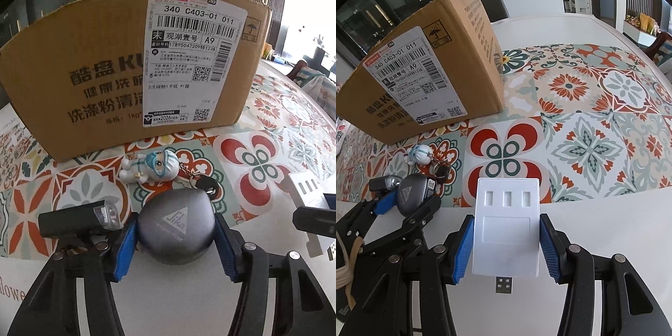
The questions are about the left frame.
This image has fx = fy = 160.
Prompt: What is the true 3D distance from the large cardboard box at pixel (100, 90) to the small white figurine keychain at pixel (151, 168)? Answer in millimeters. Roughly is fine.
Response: 76

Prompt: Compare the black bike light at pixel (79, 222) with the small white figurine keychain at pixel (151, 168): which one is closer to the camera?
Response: black bike light

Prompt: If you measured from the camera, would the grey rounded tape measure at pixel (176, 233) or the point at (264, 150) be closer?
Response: grey rounded tape measure at pixel (176, 233)

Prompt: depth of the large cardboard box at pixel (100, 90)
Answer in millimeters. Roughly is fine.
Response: 106

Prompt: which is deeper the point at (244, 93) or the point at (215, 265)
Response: point at (244, 93)

